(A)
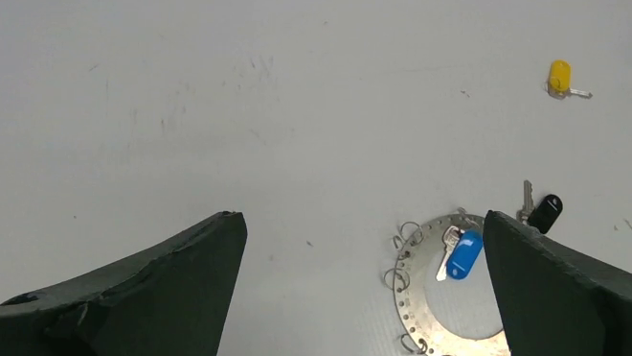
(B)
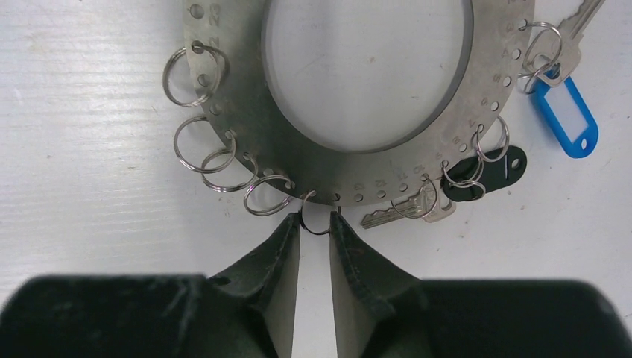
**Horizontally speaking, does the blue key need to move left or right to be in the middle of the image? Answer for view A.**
Left

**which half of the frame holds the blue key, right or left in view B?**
Right

